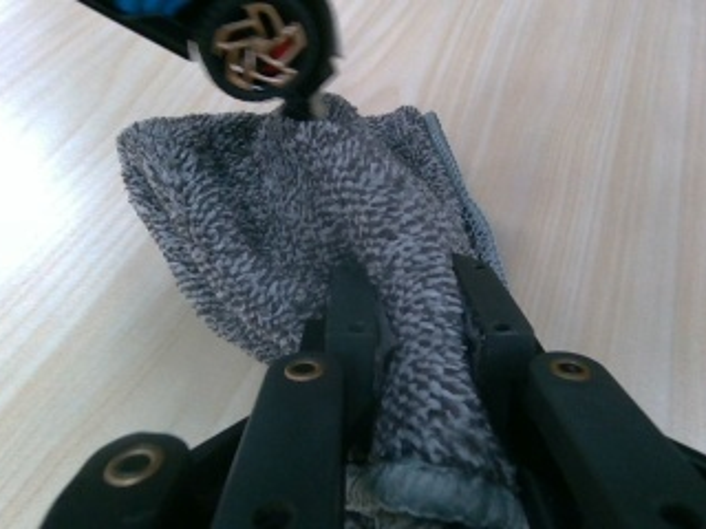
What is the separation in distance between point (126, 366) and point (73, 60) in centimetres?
17.1

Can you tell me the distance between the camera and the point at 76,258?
0.571ft

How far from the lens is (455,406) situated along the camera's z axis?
73 millimetres

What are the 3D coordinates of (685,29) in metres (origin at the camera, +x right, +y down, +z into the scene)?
(0.186, -0.131, 0.261)

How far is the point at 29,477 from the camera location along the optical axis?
135mm

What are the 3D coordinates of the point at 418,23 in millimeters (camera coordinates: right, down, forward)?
(36, -132, 260)

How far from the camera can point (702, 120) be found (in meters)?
0.220

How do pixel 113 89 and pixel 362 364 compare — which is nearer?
pixel 362 364

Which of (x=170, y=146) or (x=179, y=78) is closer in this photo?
(x=170, y=146)

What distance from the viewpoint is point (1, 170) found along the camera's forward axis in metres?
0.197

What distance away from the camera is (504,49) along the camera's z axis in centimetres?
24.9

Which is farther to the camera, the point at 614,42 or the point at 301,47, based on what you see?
the point at 614,42

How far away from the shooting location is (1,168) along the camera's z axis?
198mm

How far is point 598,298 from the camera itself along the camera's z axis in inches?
6.58

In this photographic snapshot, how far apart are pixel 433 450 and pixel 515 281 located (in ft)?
0.372

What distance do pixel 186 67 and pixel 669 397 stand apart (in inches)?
9.64

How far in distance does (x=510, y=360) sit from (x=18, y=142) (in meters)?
0.222

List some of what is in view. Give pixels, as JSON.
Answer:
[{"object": "grey towel", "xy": [316, 241]}]
